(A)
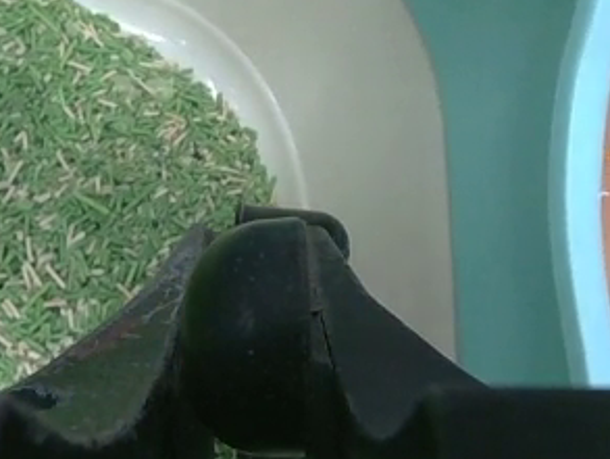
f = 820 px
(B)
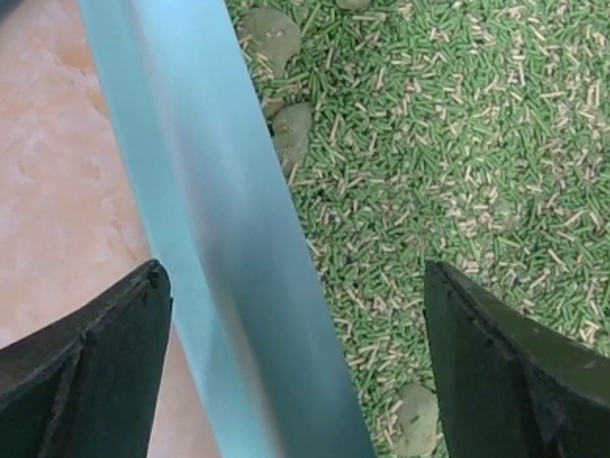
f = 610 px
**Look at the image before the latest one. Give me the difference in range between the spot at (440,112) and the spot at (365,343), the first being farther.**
15.1 cm

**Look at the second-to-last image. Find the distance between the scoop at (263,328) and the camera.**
10.0 cm

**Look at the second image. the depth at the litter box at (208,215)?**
11.5 cm

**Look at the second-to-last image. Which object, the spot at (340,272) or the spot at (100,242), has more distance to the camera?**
the spot at (100,242)

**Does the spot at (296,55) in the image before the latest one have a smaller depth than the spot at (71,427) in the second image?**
nope

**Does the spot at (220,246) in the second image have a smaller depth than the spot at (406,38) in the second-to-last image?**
yep

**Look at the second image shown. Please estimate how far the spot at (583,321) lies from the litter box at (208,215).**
18.9 cm

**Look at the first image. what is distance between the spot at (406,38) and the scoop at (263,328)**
16.8 cm

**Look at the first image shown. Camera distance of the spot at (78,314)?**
25.0 cm

